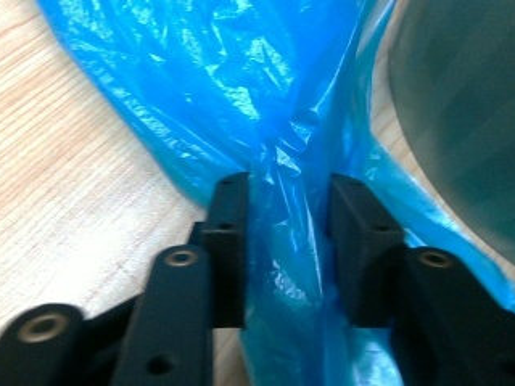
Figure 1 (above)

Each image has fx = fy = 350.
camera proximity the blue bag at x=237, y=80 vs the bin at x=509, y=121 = The bin.
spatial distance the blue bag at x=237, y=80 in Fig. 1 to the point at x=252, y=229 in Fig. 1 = 5.0 cm.
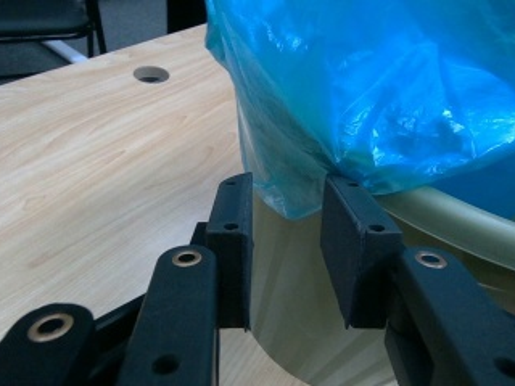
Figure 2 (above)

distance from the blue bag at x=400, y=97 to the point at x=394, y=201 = 4.5 cm.
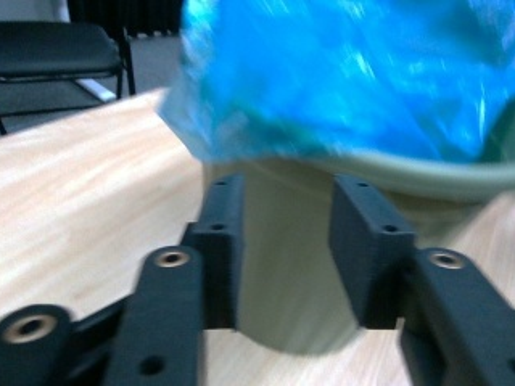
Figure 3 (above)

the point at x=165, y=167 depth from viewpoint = 42.0 cm.
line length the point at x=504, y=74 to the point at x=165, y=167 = 33.7 cm.
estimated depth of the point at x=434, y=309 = 6.2 cm.
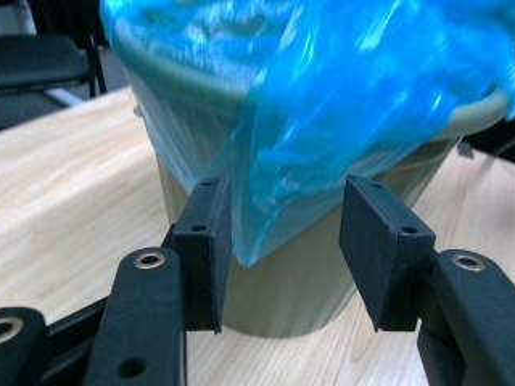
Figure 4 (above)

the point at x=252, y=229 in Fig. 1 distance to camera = 9.4 cm.
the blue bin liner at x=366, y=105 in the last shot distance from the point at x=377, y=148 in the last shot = 1.8 cm.
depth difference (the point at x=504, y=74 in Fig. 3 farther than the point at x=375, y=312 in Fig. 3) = 12.3 cm.
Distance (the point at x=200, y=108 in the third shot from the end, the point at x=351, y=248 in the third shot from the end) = 40.8 cm.
